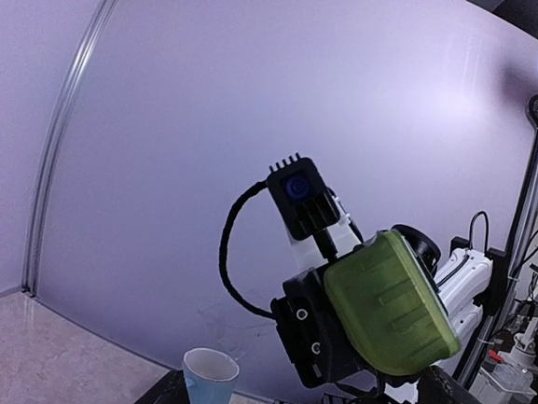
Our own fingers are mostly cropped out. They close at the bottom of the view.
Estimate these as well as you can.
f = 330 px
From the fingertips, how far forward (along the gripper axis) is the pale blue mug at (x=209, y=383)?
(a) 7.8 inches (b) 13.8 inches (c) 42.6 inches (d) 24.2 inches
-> a
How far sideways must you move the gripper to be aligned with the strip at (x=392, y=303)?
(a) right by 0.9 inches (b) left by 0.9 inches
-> a
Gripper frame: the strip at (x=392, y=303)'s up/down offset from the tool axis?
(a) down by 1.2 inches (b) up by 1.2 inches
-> b
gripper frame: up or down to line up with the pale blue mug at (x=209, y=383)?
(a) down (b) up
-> a
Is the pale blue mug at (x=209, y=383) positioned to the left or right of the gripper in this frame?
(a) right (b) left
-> b
